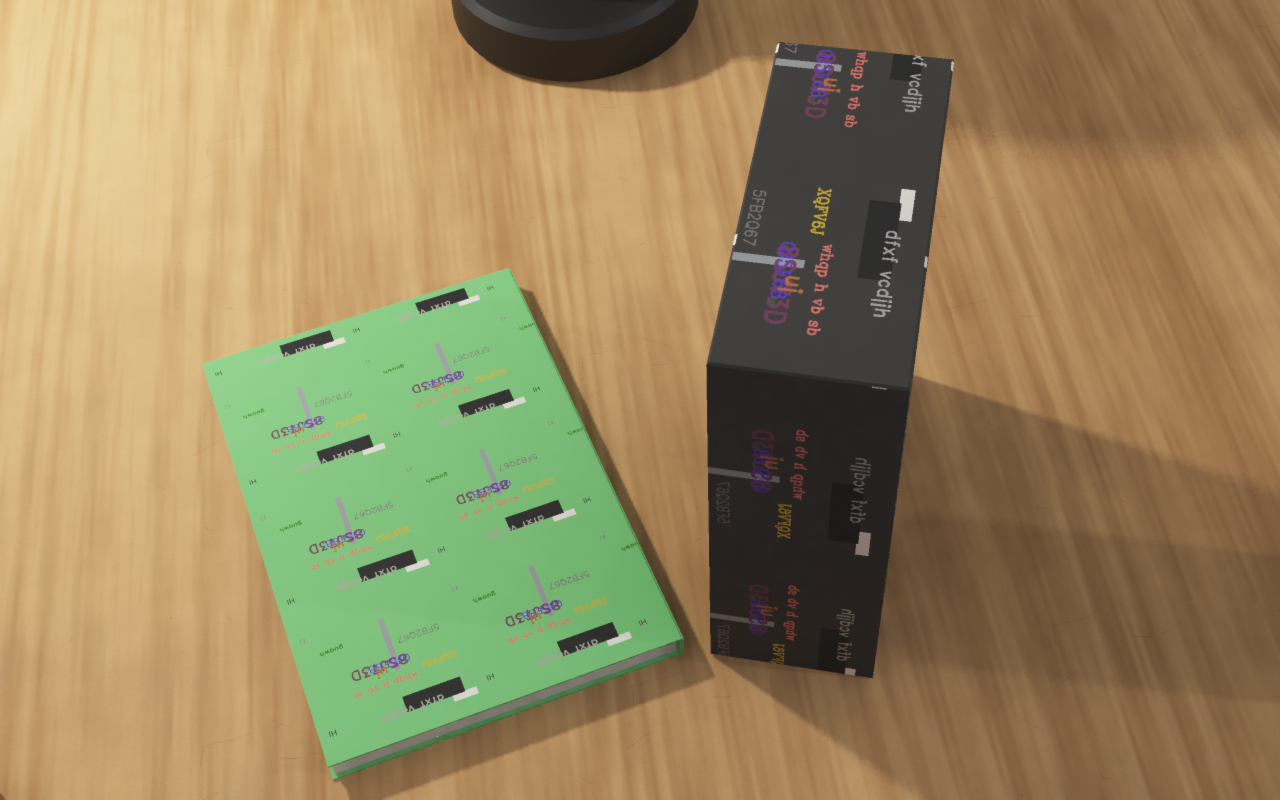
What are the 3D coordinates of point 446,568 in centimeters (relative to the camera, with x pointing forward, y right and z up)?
(74.4, -7.9, -6.9)

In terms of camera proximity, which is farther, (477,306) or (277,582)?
(477,306)

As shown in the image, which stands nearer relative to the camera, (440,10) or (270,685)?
(270,685)

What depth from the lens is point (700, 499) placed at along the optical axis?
775mm

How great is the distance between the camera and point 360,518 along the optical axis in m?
0.76

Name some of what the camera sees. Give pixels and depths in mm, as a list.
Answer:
- box [820, 354]: 582 mm

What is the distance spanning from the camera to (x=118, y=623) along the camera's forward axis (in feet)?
2.46

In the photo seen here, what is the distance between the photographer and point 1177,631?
0.73 metres

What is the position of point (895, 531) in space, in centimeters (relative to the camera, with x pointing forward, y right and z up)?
(76.1, 10.7, -5.5)

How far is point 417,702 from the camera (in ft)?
2.32

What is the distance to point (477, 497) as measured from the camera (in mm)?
765

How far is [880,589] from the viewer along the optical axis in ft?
2.19

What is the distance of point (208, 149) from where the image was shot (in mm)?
916

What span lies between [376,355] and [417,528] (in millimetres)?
97

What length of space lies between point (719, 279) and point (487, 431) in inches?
5.52

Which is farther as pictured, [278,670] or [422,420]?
[422,420]

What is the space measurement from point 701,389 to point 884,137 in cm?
20.1

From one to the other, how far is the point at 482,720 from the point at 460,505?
96 mm
